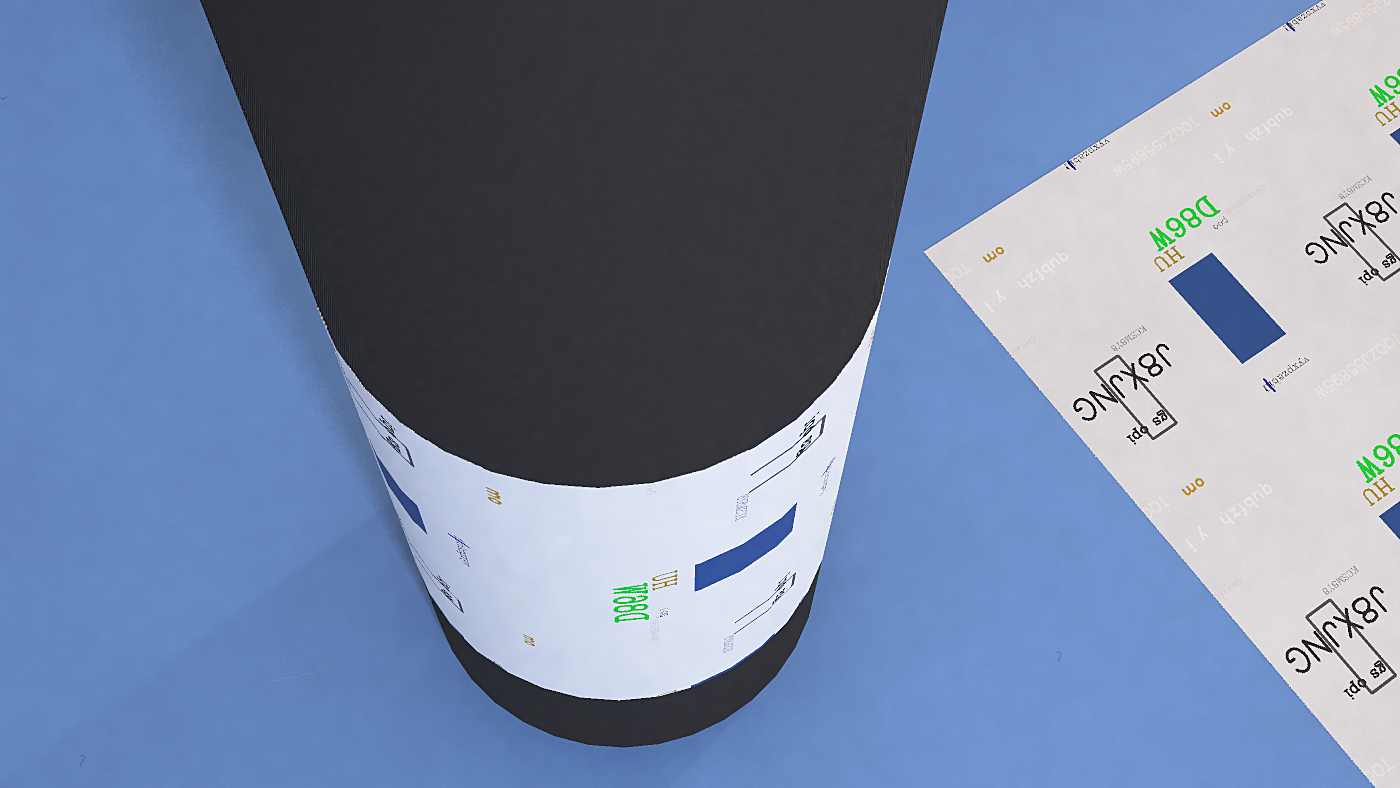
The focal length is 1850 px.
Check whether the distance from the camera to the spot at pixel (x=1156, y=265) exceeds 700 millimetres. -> No
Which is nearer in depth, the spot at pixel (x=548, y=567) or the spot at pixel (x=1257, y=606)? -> I'd say the spot at pixel (x=548, y=567).
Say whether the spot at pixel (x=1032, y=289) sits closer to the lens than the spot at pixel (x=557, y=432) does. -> No
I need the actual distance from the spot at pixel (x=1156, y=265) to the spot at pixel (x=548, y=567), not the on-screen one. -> The distance is about 216 millimetres.
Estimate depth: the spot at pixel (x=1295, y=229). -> The spot at pixel (x=1295, y=229) sits about 457 millimetres away.
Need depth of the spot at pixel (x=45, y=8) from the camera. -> Close to 479 millimetres.
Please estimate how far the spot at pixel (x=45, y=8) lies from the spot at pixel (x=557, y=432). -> roughly 299 millimetres
